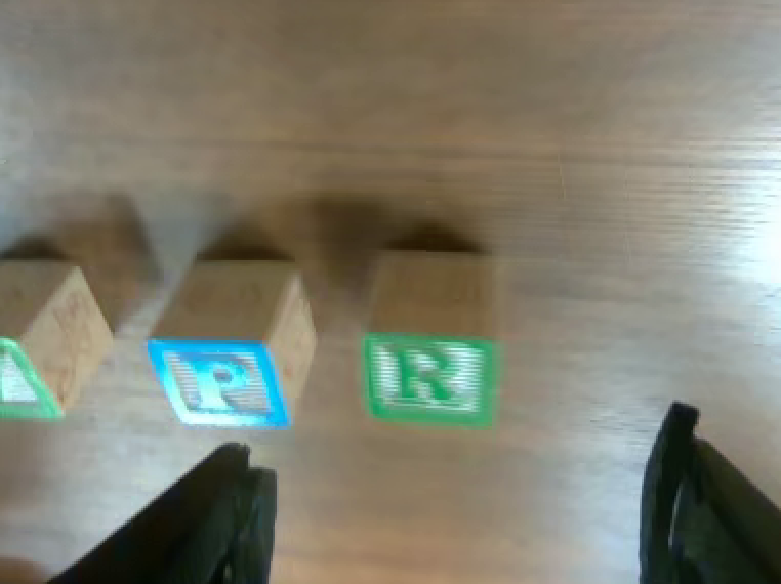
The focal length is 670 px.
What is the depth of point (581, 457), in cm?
21.5
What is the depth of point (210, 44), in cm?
14.1
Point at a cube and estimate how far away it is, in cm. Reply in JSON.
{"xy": [232, 343], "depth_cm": 15.3}
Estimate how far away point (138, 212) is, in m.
0.170
